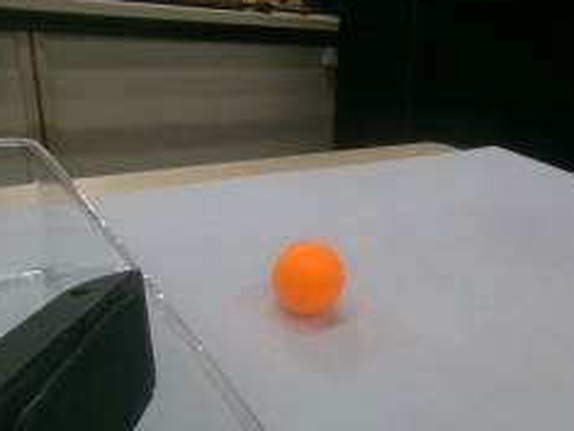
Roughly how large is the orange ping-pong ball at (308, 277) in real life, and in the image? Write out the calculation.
True size ≈ 3.9 cm
Edges: (308, 242), (308, 315)
Size in the image = 315 - 242 = 73 px
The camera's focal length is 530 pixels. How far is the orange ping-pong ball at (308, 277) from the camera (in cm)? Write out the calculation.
Distance from the camera = focal length * true size / size in the image = 530 * 3.9 / 73 = 28.3 cm
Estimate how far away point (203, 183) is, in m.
0.456
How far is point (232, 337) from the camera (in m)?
0.272
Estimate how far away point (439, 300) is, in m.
0.330
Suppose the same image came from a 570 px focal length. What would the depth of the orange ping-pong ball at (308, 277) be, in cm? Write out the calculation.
Distance from the camera = focal length * true size / size in the image = 570 * 3.9 / 73 = 30.5 cm
